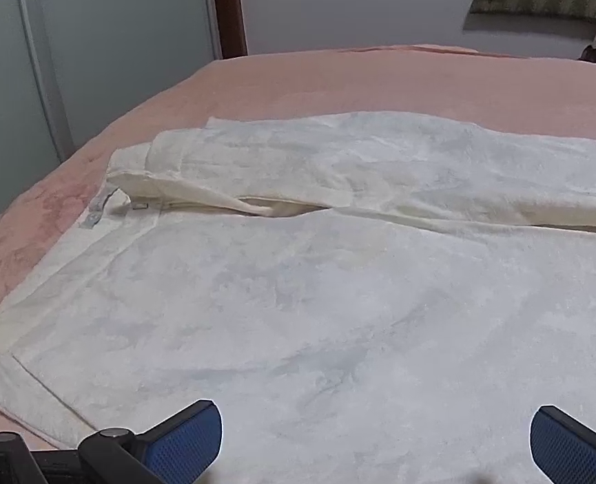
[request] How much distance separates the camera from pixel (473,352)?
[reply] 22.2 cm
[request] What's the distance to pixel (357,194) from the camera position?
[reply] 34.4 cm
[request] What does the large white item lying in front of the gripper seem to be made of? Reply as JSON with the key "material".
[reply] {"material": "fabric"}
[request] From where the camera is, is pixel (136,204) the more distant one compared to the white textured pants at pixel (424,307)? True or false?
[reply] true
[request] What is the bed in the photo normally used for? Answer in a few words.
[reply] Sleeping or resting
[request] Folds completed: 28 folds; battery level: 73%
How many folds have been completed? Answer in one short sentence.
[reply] 28 folds have been completed.
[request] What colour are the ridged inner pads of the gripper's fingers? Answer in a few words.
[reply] Dark blue
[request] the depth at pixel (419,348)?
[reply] 22.9 cm
